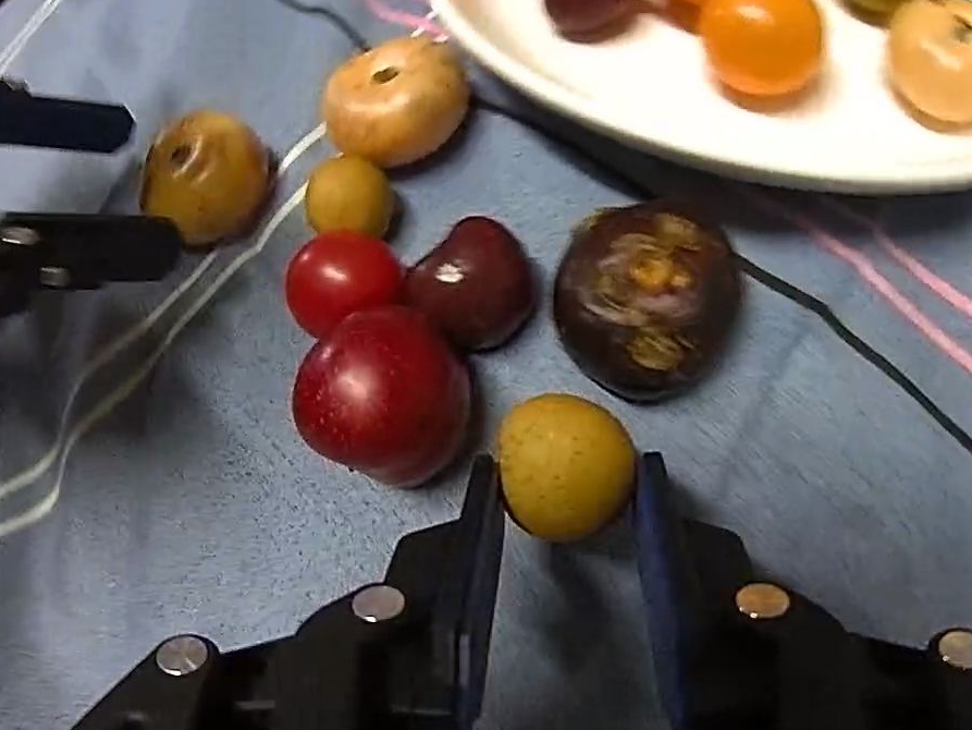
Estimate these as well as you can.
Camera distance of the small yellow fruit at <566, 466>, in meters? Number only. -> 0.110
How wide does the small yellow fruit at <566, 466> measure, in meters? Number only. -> 0.024
